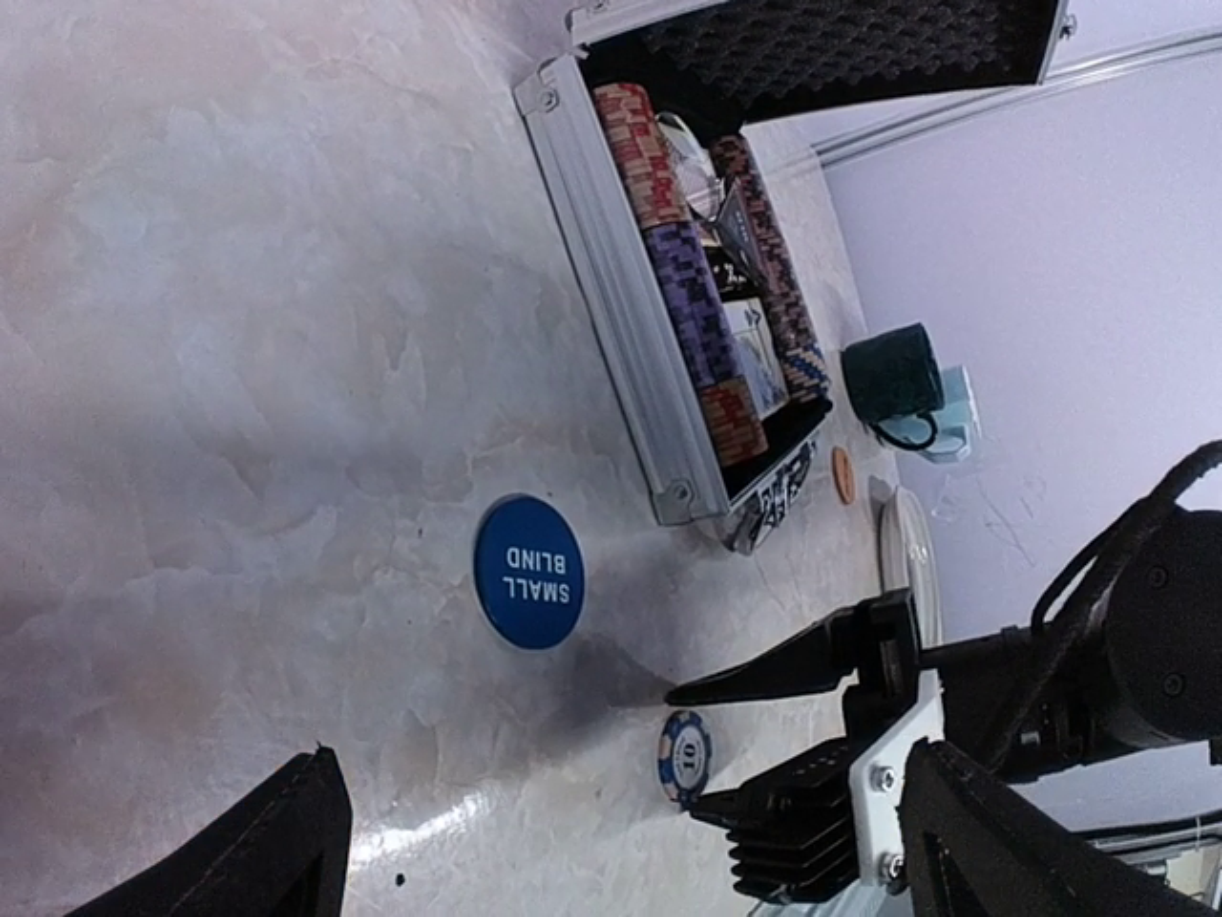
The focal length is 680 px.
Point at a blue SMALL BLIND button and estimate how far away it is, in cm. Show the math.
Position in the image: (527, 570)
Edge pixels: (527, 495), (527, 650)
Apparent size = 650 - 495 = 155 px
Real size ~ 5.0 cm
Distance = focal length * real size / apparent size = 680 * 5.0 / 155 = 21.9 cm
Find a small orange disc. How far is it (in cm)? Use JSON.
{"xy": [842, 474], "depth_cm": 54.4}
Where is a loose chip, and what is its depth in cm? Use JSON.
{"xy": [686, 755], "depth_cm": 26.6}
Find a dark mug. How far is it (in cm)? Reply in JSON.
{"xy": [894, 373], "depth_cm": 59.8}
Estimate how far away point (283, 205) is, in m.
0.161
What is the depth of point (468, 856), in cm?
16.6
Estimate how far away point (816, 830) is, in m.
0.140
